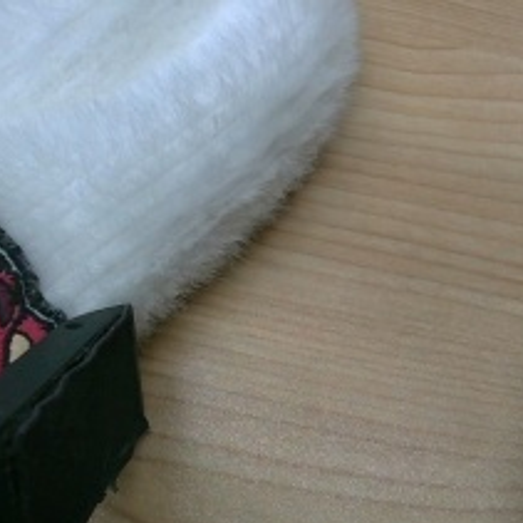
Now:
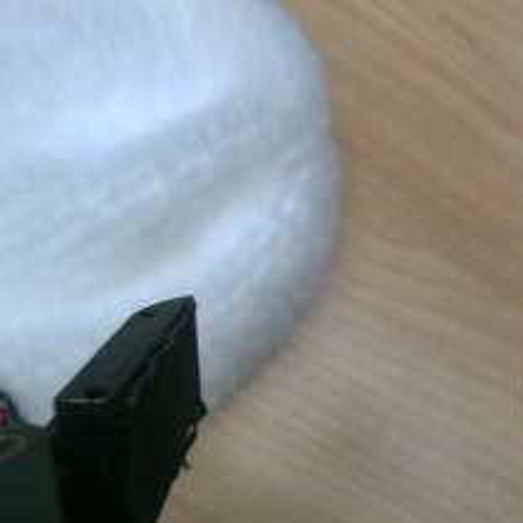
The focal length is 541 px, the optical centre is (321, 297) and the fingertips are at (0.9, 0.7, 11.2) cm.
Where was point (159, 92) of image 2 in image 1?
out of view
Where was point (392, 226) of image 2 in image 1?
[421, 36]
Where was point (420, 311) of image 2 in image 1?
[481, 103]
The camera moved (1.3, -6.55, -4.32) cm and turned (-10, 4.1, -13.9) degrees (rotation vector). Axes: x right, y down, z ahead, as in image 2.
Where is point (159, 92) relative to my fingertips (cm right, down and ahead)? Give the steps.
Same point in image 1: out of view, so can't triangulate
Depth ≈ 15.9 cm
Right of the camera = (x − centre x) × depth ÷ focal length = (159 − 321) × 15.9 ÷ 541 = -4.8 cm
Down from the camera = (y − centre y) × depth ÷ focal length = (92 − 297) × 15.9 ÷ 541 = -6.0 cm
Offset = (right, down, depth) − fingertips = (-4.8, -6.0, 15.9) − (0.9, 0.7, 11.2) = (-5.7, -6.7, 4.7) cm
Is that point where the fingertips would close? no
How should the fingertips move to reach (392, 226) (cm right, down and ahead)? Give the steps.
Same point in image 1: (421, 36)
Lens distortion: small
With the camera's turn undone = (421, 36) rotated by (10, -4.1, 13.9) degrees = (467, -55)
Disparity in y = -55 − 226 = -281 px
Pixels from centre = -55 − 297 = -352 px
Depth = (focal length × move down − pixels from centre × move ahead) ÷ disparity = (541 × (-6.55) − (-352) × (-4.32)) ÷ (-281) = (-3543.55 − 1520.64) ÷ (-281) = -5064.19 ÷ (-281) = 18.0 cm
Right of the camera = (x − centre x) × depth ÷ focal length = (392 − 321) × 18.0 ÷ 541 = 2.4 cm
Down from the camera = (y − centre y) × depth ÷ focal length = (226 − 297) × 18.0 ÷ 541 = -2.4 cm
Offset = (right, down, depth) − fingertips = (2.4, -2.4, 18.0) − (0.9, 0.7, 11.2) = (1.5, -3.1, 6.8) cm
Is that point where the fingertips would close? no
